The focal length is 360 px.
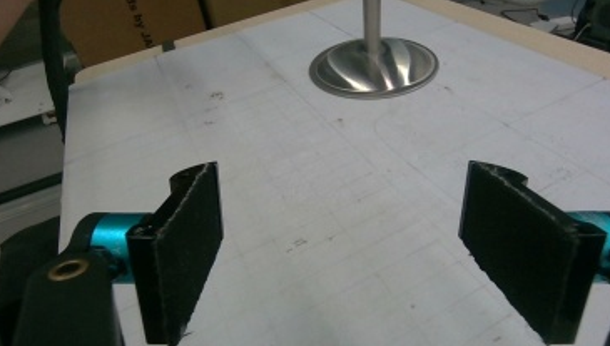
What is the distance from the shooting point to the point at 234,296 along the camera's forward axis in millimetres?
227

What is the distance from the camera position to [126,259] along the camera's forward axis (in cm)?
7.2

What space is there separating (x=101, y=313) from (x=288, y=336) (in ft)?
0.549

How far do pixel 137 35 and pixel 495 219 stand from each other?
193.5 centimetres

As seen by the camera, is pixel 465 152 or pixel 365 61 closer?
pixel 465 152

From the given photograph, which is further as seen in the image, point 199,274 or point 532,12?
point 532,12

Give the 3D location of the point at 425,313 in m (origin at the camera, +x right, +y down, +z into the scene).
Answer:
(0.068, 0.079, 0.204)

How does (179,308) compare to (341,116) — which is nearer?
(179,308)

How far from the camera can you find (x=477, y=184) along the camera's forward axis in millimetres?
94

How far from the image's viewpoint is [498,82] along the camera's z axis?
36.9 centimetres

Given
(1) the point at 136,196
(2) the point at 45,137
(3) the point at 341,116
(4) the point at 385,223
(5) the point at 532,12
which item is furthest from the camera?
(5) the point at 532,12

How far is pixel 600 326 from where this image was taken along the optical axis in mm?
188

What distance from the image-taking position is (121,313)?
0.227 meters

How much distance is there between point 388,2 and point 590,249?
23.42 inches

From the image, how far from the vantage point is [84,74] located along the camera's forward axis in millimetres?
553

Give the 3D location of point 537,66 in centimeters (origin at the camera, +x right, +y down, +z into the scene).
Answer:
(24.7, -11.4, 38.3)

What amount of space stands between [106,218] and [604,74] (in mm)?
465

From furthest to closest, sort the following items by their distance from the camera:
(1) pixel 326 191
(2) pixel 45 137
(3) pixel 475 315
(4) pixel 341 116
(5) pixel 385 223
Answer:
1. (2) pixel 45 137
2. (4) pixel 341 116
3. (1) pixel 326 191
4. (5) pixel 385 223
5. (3) pixel 475 315

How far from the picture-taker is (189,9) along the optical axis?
5.790ft

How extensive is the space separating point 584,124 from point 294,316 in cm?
28.8

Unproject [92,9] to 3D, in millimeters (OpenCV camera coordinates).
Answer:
(-920, -711, 1557)

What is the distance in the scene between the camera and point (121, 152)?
359 millimetres

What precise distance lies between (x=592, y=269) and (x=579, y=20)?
1881 millimetres
